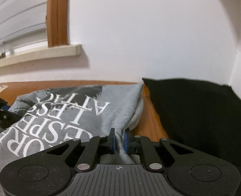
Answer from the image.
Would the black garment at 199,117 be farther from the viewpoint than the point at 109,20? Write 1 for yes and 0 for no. 0
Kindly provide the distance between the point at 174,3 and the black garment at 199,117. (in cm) 31.9 centimeters or so.
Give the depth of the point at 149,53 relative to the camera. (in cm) Close to 35.4 centimeters.
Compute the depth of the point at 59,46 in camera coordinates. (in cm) Somewhere near 31.6 centimeters.
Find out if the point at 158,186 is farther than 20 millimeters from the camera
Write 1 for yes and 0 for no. 1
